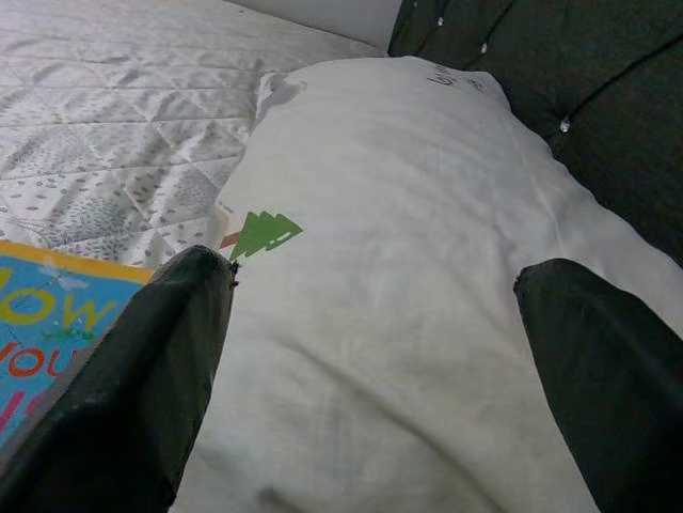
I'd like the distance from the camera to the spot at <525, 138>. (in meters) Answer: 0.351
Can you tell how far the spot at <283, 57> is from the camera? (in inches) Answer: 36.7
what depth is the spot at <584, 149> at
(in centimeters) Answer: 40.5
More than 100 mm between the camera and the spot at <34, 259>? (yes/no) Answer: yes
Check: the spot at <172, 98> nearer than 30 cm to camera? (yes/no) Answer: no
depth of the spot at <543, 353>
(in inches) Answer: 3.6
